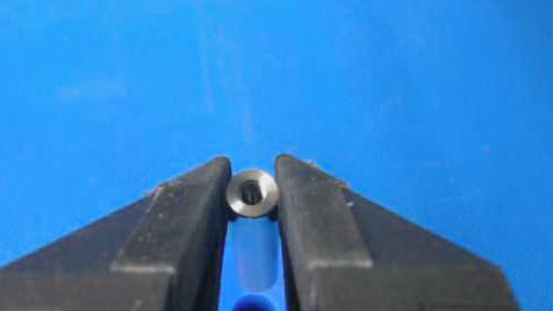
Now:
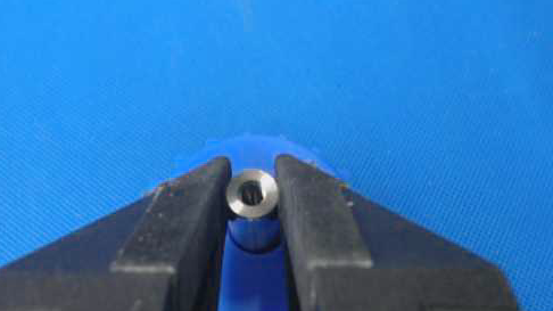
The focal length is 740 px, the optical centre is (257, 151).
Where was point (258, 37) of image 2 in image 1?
[258, 150]
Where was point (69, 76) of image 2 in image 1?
[103, 184]
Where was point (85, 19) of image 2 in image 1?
[116, 136]
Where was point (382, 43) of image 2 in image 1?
[361, 156]
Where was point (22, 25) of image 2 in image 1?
[64, 140]
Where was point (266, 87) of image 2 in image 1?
hidden
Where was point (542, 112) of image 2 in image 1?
[493, 214]
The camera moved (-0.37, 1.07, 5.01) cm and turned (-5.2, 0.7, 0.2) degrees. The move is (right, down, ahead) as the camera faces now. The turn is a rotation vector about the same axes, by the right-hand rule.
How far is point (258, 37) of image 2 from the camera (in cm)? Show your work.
Match in image 1: (258, 150)
Lens distortion: small
Without the rotation = (258, 150) rotated by (5.2, -0.7, -0.2) degrees = (249, 83)
Disparity in y = 83 - 37 = 46 px
Pixels from centre = 83 - 151 = -68 px
Depth = (focal length * move down - pixels from centre * move ahead) / disparity = (740 * 1.07 - (-68) * 5.01) / 46 = (791.8 - (-340.68)) / 46 = 1132.48 / 46 = 24.6 cm
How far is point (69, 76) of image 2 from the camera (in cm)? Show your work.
Match in image 1: (103, 184)
Lens distortion: small
Without the rotation = (103, 184) rotated by (5.2, -0.7, -0.2) degrees = (94, 117)
Disparity in y = 117 - 76 = 41 px
Pixels from centre = 117 - 151 = -34 px
Depth = (focal length * move down - pixels from centre * move ahead) / disparity = (740 * 1.07 - (-34) * 5.01) / 41 = (791.8 - (-170.34)) / 41 = 962.14 / 41 = 23.5 cm
